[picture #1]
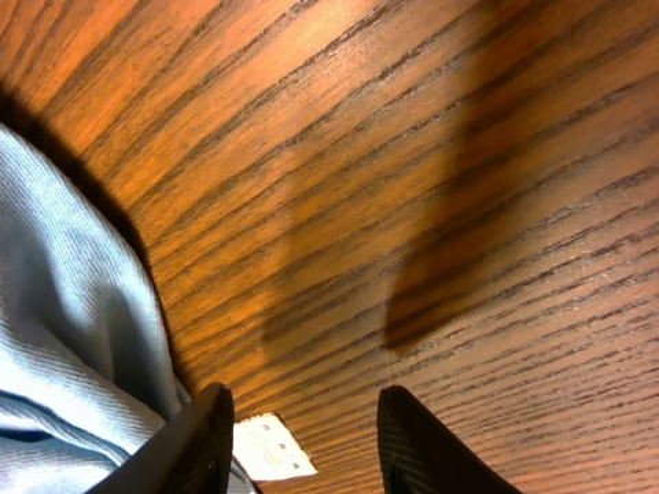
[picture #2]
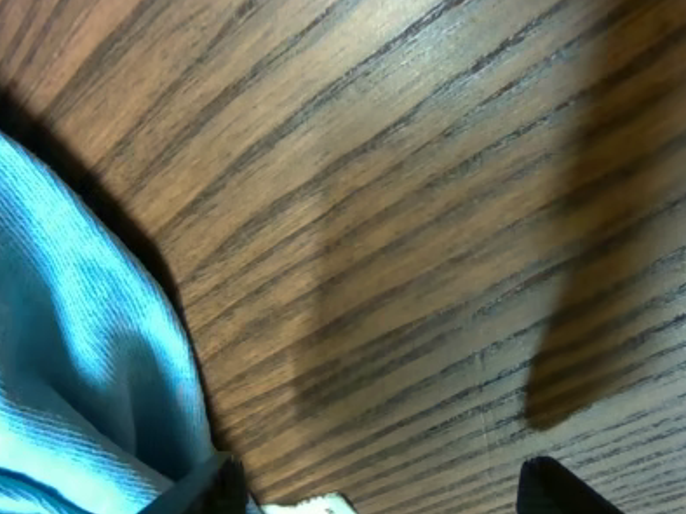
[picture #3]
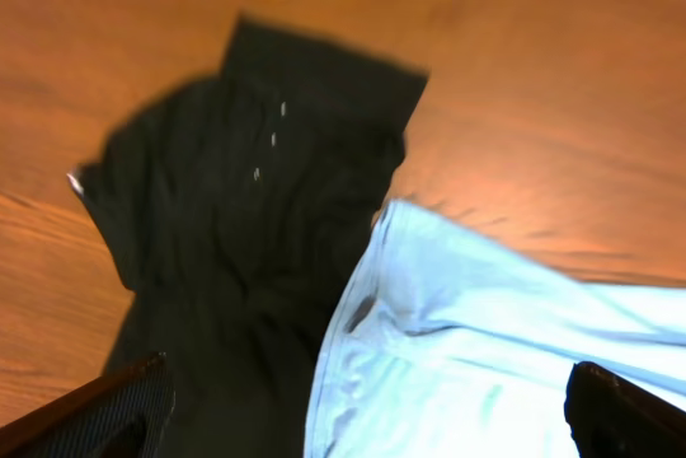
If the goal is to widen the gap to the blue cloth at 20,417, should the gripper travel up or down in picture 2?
down
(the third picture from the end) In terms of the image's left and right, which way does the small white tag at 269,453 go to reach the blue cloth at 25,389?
left
